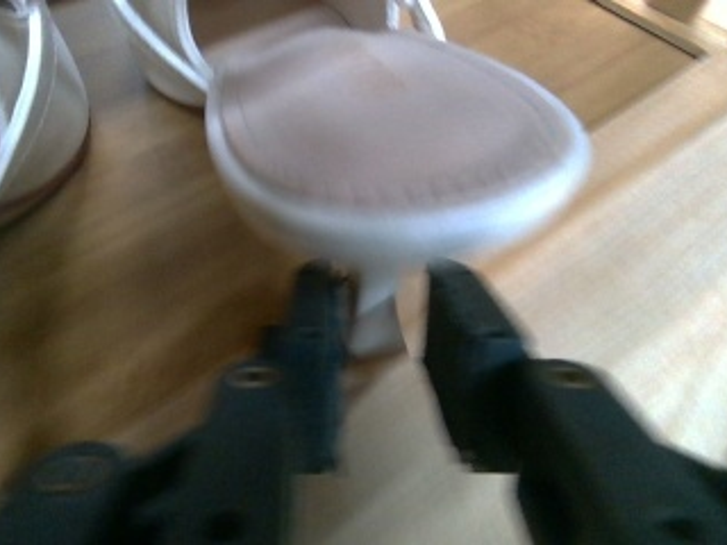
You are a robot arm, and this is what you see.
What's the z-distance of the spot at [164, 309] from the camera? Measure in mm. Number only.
129
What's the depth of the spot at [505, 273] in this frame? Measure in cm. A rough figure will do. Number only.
15
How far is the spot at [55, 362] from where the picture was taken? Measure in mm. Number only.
119
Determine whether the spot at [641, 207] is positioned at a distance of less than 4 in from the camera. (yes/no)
no
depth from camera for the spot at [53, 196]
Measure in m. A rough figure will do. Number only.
0.15
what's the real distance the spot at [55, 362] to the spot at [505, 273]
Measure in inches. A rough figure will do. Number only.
5
